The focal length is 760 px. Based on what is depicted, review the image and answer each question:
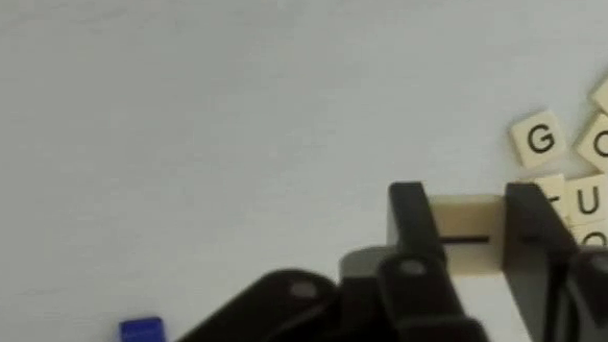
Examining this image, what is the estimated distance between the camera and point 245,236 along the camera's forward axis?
28.4cm

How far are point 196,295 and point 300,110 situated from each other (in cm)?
7.9

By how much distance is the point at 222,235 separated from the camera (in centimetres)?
28.3

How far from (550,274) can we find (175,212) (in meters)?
0.168

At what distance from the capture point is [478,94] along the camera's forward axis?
28.8 cm

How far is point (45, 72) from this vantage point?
260 mm

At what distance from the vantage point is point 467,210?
0.164m

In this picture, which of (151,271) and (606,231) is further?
(606,231)

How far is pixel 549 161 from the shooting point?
296mm

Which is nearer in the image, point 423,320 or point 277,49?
point 423,320

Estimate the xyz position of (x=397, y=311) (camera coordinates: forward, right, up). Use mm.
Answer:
(114, 14, -21)

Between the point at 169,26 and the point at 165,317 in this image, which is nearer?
the point at 169,26

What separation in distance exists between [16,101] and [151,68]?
4.6cm

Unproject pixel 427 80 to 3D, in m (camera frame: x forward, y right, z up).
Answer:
(0.283, 0.046, 0.034)

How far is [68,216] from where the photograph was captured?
0.891 ft

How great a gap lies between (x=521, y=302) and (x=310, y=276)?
0.181ft

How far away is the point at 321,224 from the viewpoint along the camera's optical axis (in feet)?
0.946
